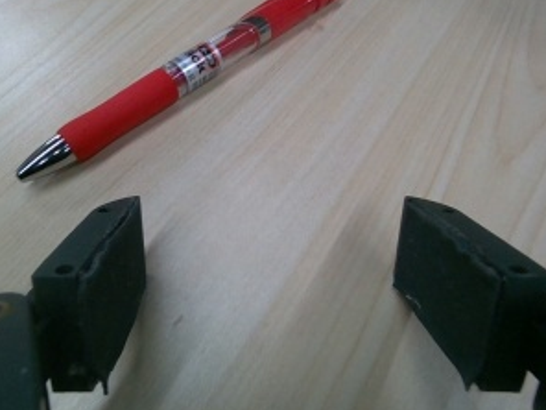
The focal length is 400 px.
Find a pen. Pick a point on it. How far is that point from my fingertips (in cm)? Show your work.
Where the fingertips would meet: pixel (268, 222), depth ≈ 11.2 cm
Pen: pixel (98, 128), depth ≈ 12.0 cm
Ahead = object depth - fingertip depth = 12.0 - 11.2 = 0.8 cm
Right of the fingertips ≈ -5.0 cm
Down from the fingertips ≈ -2.8 cm
Total distance = √(ahead² + right² + down²) = √(0.8² + (-5.0)² + (-2.8)²) = 5.8 cm
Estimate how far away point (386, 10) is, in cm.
16.2
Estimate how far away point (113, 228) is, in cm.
7.6
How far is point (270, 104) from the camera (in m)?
0.135
